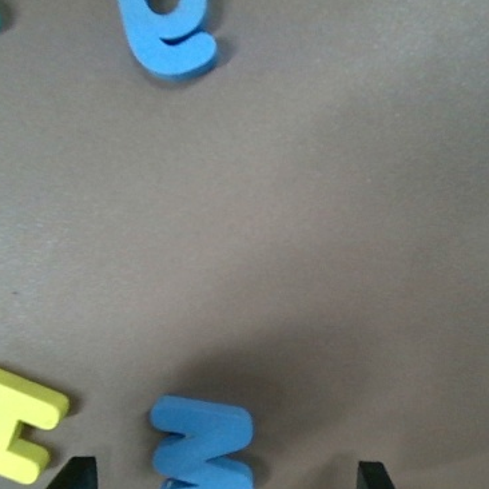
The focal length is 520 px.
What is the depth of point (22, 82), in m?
0.148
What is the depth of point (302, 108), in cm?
14.8
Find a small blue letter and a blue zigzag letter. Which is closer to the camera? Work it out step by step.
Small blue letter: at (170, 44), depth ≈ 14.2 cm
Blue zigzag letter: at (206, 481), depth ≈ 16.4 cm
Compare the depths: 14.2 < 16.4
Answer: small blue letter
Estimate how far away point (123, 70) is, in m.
0.147
